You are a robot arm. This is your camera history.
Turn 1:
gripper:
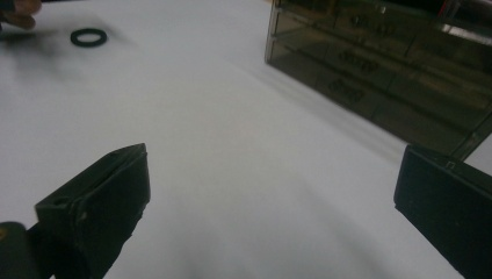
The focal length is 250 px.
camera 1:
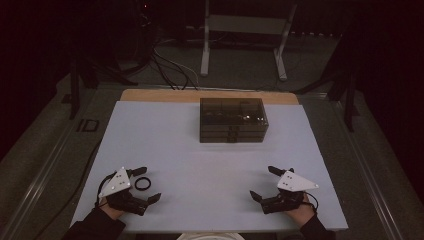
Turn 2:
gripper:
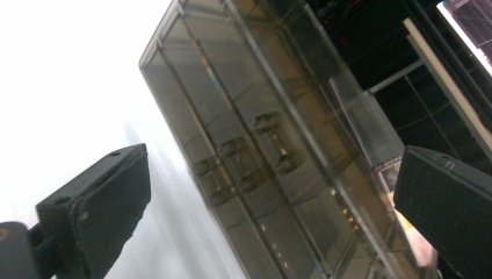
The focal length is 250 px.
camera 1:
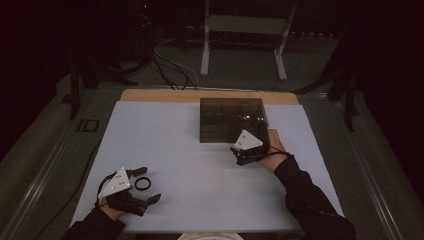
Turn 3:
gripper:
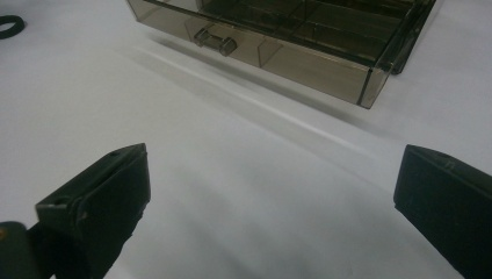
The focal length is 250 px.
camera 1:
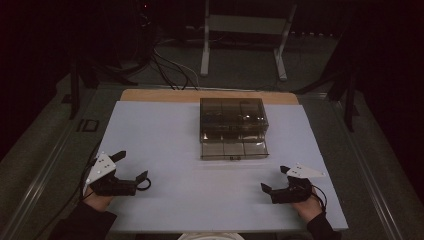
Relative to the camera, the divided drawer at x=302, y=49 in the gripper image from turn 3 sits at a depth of 15.0 cm.
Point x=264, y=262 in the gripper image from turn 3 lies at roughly 12.7 cm from the camera.
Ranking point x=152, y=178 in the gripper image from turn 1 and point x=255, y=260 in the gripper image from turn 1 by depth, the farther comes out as point x=152, y=178 in the gripper image from turn 1.
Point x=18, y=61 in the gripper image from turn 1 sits 29.6 cm from the camera.
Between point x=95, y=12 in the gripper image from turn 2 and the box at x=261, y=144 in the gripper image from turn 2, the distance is 18.0 cm.
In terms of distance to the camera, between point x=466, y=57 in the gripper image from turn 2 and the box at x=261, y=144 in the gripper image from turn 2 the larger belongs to point x=466, y=57 in the gripper image from turn 2.
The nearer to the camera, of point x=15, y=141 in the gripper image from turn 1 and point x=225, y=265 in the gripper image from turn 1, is point x=225, y=265 in the gripper image from turn 1.
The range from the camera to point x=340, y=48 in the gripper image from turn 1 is 24.8 cm.
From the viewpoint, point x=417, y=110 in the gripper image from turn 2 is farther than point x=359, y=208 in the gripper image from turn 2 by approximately 138.5 cm.
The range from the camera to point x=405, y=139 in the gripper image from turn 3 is 16.5 cm.
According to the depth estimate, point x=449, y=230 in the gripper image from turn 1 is 7.1 cm from the camera.
